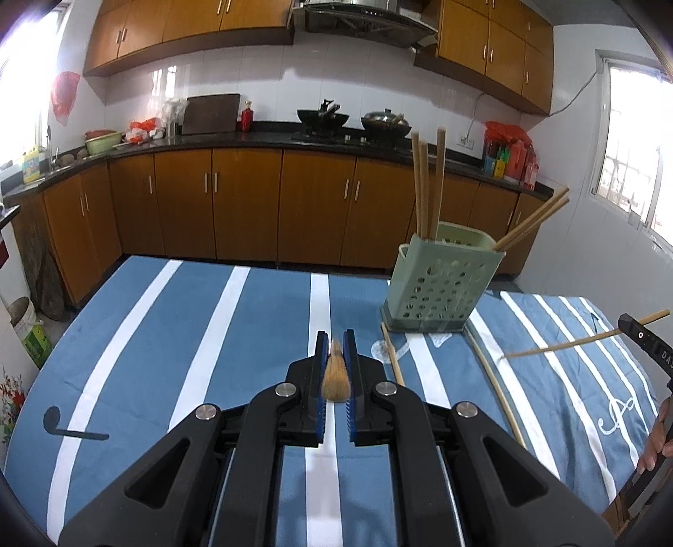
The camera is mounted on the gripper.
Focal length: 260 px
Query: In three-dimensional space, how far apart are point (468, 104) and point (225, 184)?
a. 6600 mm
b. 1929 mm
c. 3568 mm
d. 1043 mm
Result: b.
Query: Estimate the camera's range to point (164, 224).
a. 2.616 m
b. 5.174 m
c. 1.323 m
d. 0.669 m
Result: c.
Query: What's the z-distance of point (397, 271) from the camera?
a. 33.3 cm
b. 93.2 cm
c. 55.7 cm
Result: a.
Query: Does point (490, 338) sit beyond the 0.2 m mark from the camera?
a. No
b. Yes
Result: b.
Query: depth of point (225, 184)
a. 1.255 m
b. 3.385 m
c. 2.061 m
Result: a.
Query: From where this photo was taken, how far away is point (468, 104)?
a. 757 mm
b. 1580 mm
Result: b.
